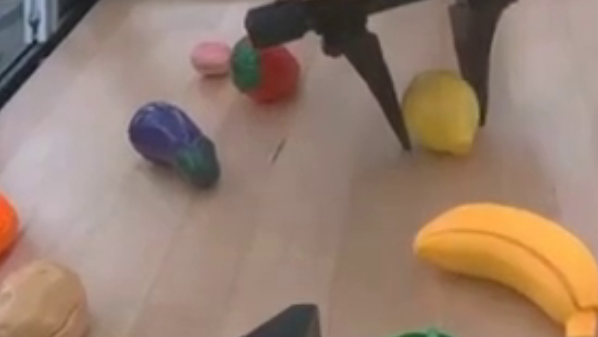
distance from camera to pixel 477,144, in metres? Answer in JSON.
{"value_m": 0.414}

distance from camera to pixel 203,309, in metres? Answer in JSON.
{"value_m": 0.351}

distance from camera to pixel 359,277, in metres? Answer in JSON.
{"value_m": 0.346}

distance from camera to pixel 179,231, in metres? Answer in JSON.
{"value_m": 0.405}

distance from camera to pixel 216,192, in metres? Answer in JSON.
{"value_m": 0.429}

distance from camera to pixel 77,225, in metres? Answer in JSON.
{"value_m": 0.430}

